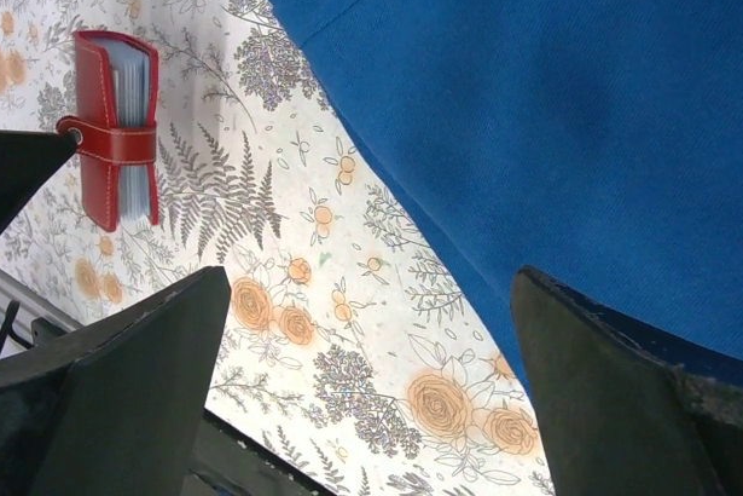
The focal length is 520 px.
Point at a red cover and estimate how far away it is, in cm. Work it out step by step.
Pixel: (114, 145)
Endpoints: (107, 31), (108, 231)
Size in the image = √((108 - 107)² + (231 - 31)²) = 200 px
True size ≈ 11.1 cm
Depth = focal length × true size / size in the image = 520 × 11.1 / 200 = 28.9 cm
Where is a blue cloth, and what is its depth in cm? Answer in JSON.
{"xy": [597, 73], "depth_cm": 18.7}
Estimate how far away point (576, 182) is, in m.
0.201
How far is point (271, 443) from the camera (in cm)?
38.7
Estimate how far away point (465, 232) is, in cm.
23.3
